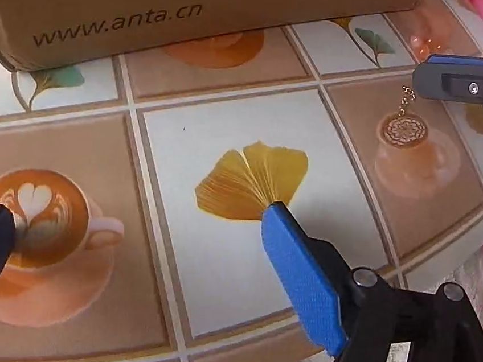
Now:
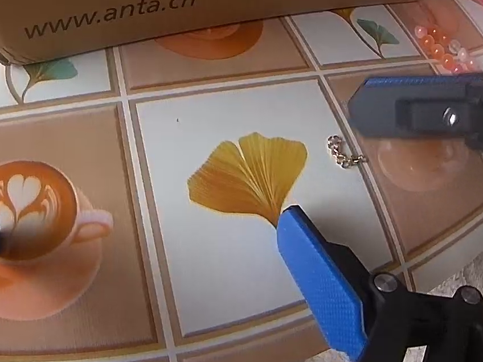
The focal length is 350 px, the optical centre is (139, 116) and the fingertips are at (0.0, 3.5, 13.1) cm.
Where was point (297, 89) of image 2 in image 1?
[298, 98]
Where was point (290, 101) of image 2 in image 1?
[292, 110]
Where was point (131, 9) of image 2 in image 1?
[139, 18]
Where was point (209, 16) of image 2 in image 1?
[214, 25]
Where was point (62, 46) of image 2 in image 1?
[69, 53]
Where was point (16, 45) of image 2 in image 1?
[23, 52]
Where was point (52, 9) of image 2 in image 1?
[60, 16]
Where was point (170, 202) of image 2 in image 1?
[178, 210]
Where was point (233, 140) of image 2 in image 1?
[238, 149]
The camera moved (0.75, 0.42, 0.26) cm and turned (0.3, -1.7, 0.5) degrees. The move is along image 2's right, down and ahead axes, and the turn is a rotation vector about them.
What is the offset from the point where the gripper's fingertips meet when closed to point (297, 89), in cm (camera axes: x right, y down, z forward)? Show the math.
In image 1: (298, 98)
Lens distortion: too large to triangulate
Depth: about 15.0 cm
Right of the camera: about 7.3 cm
Down from the camera: about -1.3 cm
Offset = (right, down, depth) - fingertips = (7.3, -1.3, 15.0) - (0.0, 3.5, 13.1) = (7.3, -4.8, 1.9) cm
Between the fingers? no
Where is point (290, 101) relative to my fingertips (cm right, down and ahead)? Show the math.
In image 1: (292, 110)
Lens distortion: noticeable, but triangulation still works here
With the camera's turn undone = (292, 110) rotated by (-0.3, 1.7, -0.5) degrees = (304, 110)
Disparity in x = 304 - 290 = 14 px
Pixels from centre = 304 - 139 = 165 px
Depth = (focal length * move right - pixels from centre * move ahead) / disparity = (350 * 0.75 - 165 * 0.26) / 14 = (262.5 - 42.9) / 14 = 219.6 / 14 = 15.7 cm
Right of the camera: about 7.2 cm
Down from the camera: about -0.7 cm
Offset = (right, down, depth) - fingertips = (7.2, -0.7, 15.7) - (0.0, 3.5, 13.1) = (7.2, -4.2, 2.6) cm
Between the fingers? no
